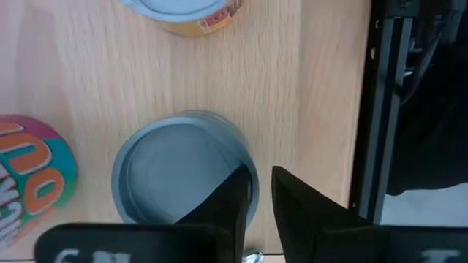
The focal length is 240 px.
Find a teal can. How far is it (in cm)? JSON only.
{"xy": [183, 175], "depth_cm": 12.5}
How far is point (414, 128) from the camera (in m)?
0.18
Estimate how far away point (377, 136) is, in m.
0.18
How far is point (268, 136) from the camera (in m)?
0.13
